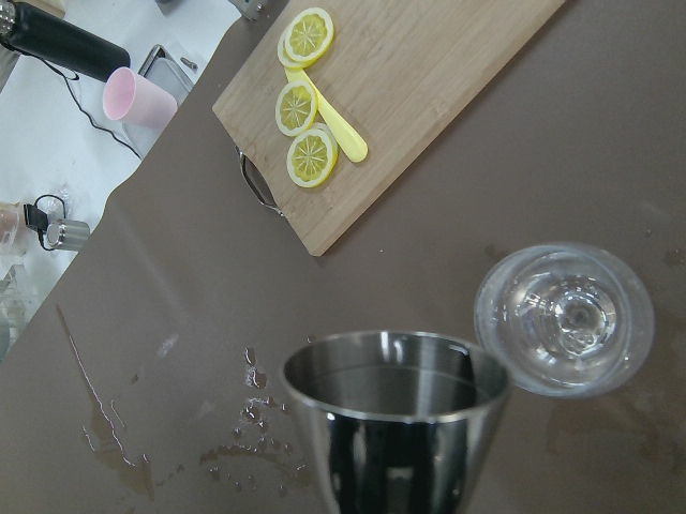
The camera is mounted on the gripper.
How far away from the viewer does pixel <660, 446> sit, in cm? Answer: 34.5
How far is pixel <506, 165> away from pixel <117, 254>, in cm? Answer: 54.0
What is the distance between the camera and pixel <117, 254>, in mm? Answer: 701
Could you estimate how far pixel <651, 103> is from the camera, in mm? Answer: 365
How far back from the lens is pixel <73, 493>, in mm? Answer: 712
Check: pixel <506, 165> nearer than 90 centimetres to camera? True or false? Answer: true
